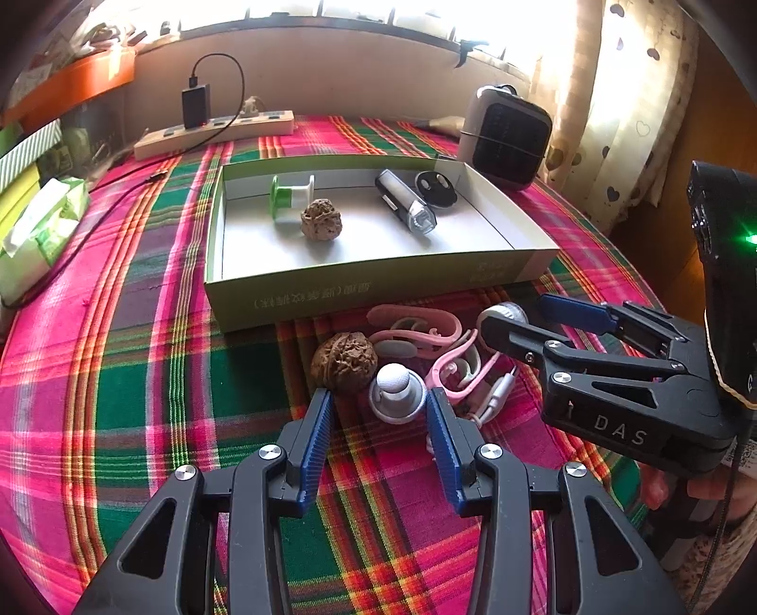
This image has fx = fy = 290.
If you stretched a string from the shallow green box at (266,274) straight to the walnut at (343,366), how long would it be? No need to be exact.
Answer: 0.05 m
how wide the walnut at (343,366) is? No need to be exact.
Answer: 0.03 m
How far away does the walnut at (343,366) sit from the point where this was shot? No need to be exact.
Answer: 0.12 m
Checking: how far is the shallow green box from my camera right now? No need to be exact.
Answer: 0.12 m
